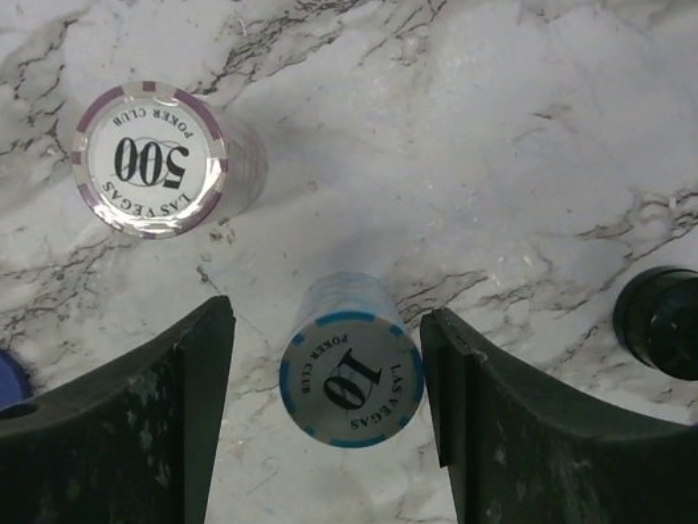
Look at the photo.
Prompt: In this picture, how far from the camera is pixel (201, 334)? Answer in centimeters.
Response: around 12.7 cm

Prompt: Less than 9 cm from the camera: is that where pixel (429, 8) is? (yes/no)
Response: no

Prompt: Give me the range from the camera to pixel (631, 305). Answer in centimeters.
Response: around 19.9 cm

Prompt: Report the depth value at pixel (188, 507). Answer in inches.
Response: around 4.6 in

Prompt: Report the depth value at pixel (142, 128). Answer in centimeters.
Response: around 13.0 cm

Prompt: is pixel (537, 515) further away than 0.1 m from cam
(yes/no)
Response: no

